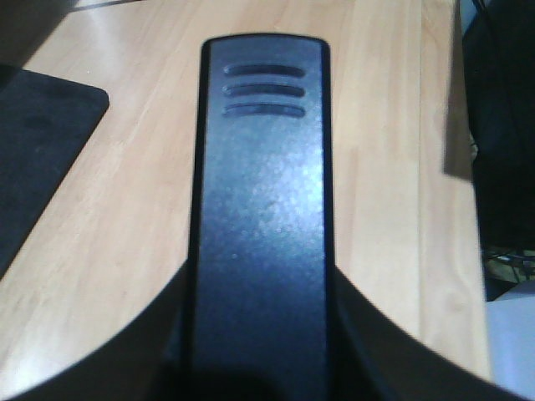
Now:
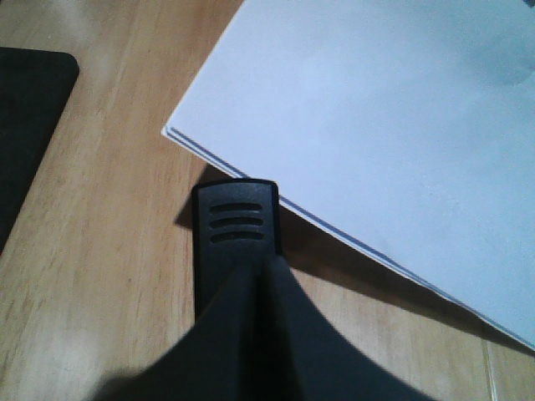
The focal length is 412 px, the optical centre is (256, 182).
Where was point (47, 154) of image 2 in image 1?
[70, 172]
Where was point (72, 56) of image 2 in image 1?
[105, 91]
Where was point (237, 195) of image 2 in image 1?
moved
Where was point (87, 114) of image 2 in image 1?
[110, 143]
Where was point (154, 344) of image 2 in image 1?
hidden
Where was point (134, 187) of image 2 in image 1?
[141, 212]
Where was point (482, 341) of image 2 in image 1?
hidden
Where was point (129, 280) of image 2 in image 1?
[125, 293]
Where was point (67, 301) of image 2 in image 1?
[67, 303]
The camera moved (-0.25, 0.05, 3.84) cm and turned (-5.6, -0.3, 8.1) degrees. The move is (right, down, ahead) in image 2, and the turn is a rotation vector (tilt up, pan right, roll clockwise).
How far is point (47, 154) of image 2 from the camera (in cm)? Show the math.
In image 1: (70, 172)
Lens distortion: small
With the camera's turn undone = (70, 172) rotated by (5.6, 0.3, -8.1) degrees = (69, 158)
Shift in x = 69 - 47 = 22 px
Pixels from centre = 69 - 256 = -187 px
Depth = (focal length · move right - pixels from centre · move ahead) / shift = (412 · (-0.25) - (-187) · 3.84) / 22 = (-103 - (-718.08)) / 22 = 615.08 / 22 = 28.0 cm
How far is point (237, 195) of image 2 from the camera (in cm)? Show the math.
In image 1: it moved, so can't triangulate
Estimated depth ≈ 14.1 cm
